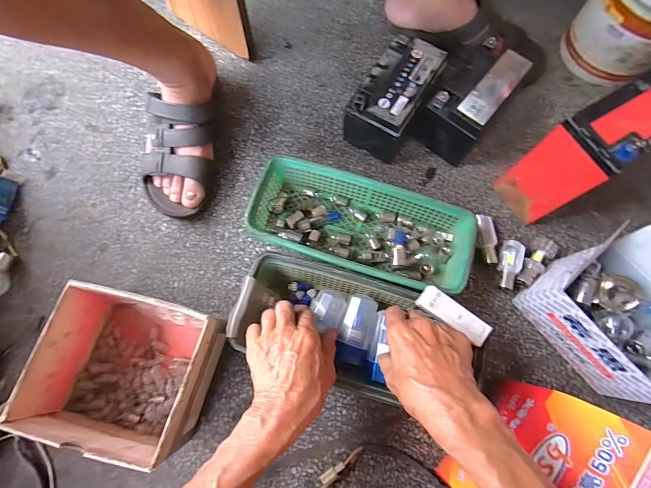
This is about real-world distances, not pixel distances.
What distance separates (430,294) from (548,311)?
0.16 meters

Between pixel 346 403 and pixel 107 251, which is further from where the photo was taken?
pixel 107 251

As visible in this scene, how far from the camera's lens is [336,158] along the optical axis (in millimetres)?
533

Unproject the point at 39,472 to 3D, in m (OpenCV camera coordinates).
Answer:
(-0.339, 0.272, 0.395)

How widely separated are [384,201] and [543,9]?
54.4cm

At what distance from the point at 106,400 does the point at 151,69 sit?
1.321 feet

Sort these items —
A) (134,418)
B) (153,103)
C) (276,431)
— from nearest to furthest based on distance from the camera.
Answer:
(276,431)
(134,418)
(153,103)

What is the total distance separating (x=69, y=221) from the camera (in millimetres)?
489

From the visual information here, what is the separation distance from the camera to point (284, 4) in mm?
627

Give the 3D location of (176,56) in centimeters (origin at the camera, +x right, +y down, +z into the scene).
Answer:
(-19.0, -23.9, 42.4)

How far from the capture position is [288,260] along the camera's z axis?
1.361ft

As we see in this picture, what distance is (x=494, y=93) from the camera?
46.0 centimetres

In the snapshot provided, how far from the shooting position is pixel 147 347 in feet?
1.40

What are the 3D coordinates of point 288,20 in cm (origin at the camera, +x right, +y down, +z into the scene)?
(-6.7, -41.3, 61.5)

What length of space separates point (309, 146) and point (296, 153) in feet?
0.08

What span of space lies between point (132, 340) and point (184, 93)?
13.17 inches

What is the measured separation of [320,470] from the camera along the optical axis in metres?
0.41

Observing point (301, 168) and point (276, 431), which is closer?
point (276, 431)

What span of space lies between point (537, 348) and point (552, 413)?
0.16 meters

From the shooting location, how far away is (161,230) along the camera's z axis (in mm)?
487

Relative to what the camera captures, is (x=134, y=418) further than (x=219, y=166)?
No

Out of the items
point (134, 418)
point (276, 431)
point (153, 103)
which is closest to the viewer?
point (276, 431)

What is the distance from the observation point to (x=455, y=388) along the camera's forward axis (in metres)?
0.27
